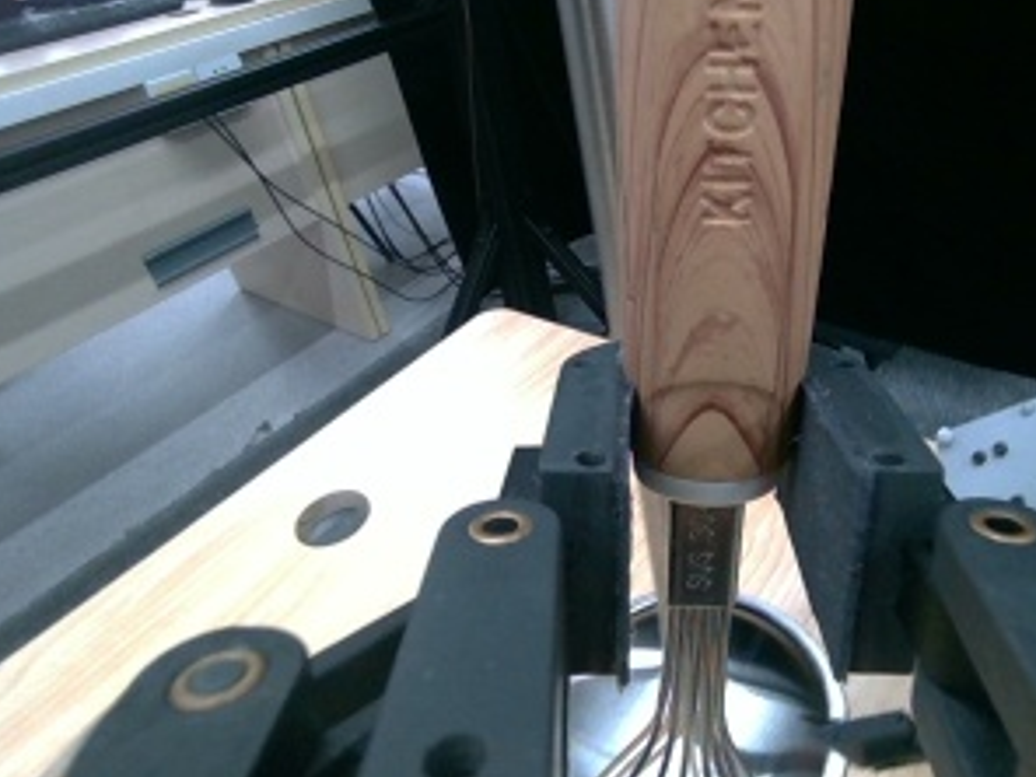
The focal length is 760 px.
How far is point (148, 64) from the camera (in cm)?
119.2
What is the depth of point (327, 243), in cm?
157.8
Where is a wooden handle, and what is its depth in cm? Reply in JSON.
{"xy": [736, 8], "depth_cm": 7.7}
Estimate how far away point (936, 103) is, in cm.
106.7
